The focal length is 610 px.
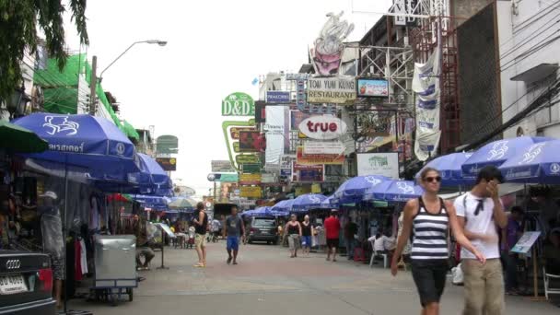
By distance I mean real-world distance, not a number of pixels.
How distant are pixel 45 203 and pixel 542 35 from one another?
15218mm

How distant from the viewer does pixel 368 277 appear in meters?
15.1

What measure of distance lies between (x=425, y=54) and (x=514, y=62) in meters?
7.95

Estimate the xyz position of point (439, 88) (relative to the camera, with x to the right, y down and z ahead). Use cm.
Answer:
(615, -264, 2361)

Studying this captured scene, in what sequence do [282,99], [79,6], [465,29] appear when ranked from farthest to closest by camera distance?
[282,99] → [465,29] → [79,6]

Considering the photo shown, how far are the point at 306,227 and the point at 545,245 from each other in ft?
54.8

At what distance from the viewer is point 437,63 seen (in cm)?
2341

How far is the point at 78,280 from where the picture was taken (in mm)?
11594

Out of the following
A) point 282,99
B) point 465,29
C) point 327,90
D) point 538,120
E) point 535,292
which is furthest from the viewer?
point 282,99

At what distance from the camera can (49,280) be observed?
19.6 feet

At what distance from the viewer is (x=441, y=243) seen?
589 cm

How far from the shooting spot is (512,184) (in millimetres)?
14297

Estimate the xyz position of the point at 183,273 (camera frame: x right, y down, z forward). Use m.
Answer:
(-2.61, 3.13, 16.62)

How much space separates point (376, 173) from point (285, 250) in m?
8.23

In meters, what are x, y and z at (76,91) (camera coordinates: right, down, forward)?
(-8.70, -2.82, 26.30)

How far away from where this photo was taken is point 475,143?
2047 cm

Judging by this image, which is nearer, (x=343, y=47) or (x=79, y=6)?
(x=79, y=6)

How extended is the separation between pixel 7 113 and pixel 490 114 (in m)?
15.2

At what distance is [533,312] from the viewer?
9.52 m

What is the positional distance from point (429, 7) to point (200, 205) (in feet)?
49.3

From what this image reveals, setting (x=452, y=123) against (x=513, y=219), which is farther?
(x=452, y=123)

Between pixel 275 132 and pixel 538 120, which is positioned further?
pixel 275 132

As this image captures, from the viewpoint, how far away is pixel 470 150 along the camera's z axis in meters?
21.4
